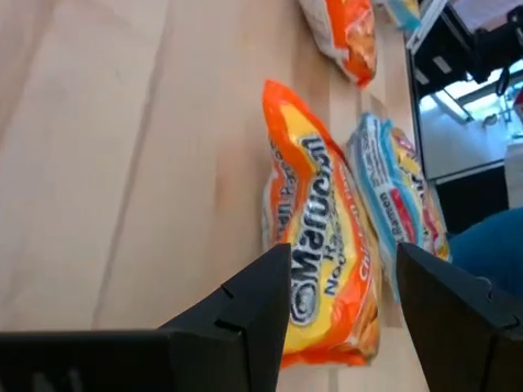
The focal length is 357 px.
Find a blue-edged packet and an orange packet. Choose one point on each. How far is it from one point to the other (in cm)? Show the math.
Blue-edged packet: pixel (402, 206), depth ≈ 23.4 cm
Orange packet: pixel (318, 270), depth ≈ 16.2 cm
Offset in the image plane ≈ 6.3 cm
Depth offset = 23.4 - 16.2 = 7.2 cm
Straight-line distance = sqrt(offset in the image plane^2 + depth offset^2) = sqrt(6.3^2 + 7.2^2) = 9.6 cm
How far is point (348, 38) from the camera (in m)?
0.27
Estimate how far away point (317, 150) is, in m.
0.18
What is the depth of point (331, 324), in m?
0.16
